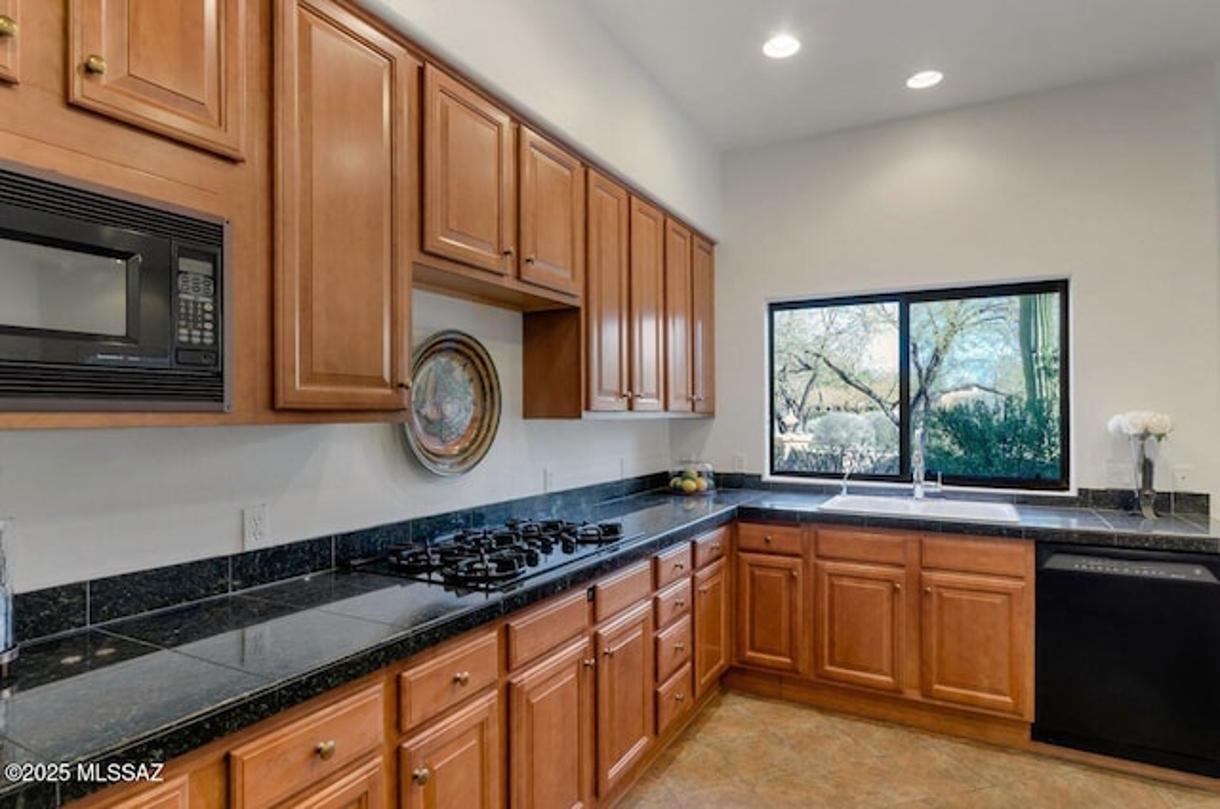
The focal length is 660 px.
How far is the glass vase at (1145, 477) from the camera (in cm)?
305.3
